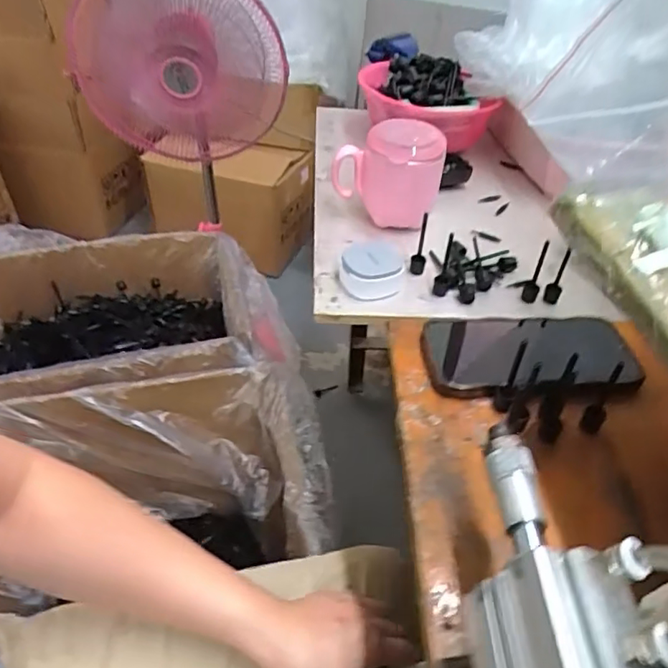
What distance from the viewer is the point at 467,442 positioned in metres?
0.38

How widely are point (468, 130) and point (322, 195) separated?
0.661ft

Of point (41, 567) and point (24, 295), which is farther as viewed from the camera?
point (24, 295)

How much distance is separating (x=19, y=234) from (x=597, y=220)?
100.8 centimetres

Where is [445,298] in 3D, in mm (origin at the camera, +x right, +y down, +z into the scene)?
(103, -32, 505)

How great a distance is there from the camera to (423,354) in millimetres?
427

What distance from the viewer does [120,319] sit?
3.246 feet

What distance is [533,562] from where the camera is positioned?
0.22 m

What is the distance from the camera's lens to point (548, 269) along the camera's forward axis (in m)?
0.55

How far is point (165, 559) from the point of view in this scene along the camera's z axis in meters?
0.37

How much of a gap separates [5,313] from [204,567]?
901 millimetres

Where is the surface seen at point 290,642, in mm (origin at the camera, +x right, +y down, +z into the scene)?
(-30, 212, 381)

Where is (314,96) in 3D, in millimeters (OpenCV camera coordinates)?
(-50, -641, 1507)

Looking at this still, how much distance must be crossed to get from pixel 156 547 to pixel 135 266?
2.626 feet

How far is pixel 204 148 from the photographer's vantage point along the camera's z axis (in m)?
1.04

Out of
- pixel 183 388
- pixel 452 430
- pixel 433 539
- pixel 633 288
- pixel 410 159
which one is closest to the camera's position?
pixel 633 288

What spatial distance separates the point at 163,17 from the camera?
891mm

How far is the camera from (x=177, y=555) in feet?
1.23

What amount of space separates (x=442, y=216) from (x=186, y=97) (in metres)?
0.58

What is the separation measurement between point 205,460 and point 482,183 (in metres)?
0.53

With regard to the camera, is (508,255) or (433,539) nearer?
(433,539)

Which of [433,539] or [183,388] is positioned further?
[183,388]

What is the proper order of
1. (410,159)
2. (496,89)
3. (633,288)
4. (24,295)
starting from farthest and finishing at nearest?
(24,295) > (496,89) > (410,159) > (633,288)
